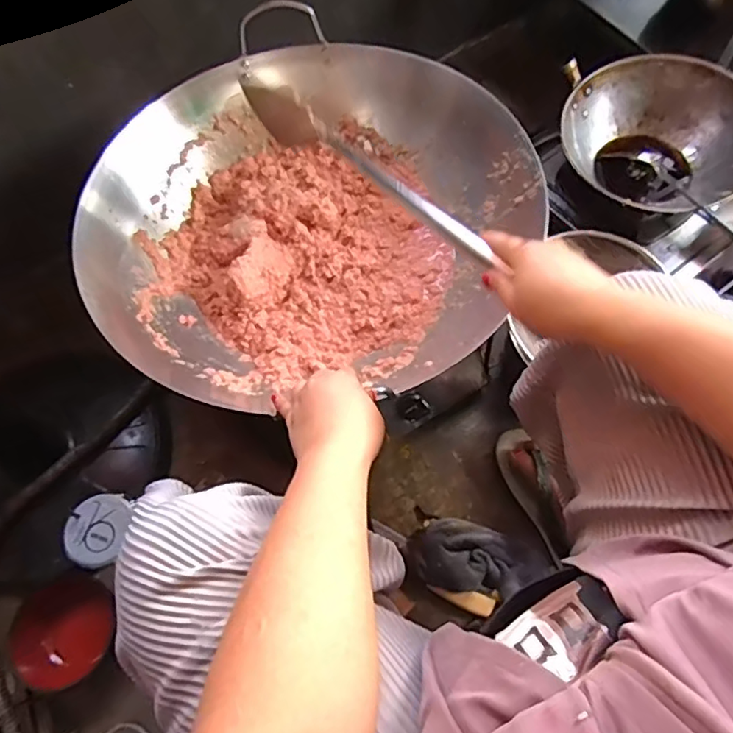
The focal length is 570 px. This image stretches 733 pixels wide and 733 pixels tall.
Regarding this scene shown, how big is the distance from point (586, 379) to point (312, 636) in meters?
0.321

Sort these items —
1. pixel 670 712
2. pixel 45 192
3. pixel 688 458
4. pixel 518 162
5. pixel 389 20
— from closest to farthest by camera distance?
pixel 670 712
pixel 688 458
pixel 518 162
pixel 45 192
pixel 389 20

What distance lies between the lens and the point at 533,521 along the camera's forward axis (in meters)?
0.821

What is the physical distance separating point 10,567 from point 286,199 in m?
0.649

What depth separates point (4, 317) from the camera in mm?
1057

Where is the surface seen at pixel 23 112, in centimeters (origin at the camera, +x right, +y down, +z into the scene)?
(-52.1, -38.6, 86.6)

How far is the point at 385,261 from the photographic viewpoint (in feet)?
2.674

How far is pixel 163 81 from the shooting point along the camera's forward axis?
948 millimetres

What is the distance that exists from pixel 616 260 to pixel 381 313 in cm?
37.9

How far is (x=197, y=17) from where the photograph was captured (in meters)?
0.939

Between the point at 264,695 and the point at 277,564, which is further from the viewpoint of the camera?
the point at 277,564

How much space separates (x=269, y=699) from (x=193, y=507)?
167mm

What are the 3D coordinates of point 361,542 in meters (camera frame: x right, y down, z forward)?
(-0.003, 0.117, 0.377)

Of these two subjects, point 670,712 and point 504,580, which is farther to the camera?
point 504,580

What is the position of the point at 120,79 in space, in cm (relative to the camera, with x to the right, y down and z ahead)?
(-39.6, -46.3, 91.7)

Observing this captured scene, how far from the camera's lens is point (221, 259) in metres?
0.817

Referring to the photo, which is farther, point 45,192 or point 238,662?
point 45,192

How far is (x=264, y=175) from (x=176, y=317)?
259 millimetres

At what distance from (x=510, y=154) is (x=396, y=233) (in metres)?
0.188

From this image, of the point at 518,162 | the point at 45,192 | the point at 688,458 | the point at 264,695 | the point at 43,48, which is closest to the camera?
the point at 264,695

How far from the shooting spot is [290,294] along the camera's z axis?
0.805 m

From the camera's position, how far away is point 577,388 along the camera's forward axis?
1.657ft

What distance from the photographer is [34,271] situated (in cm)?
103.5
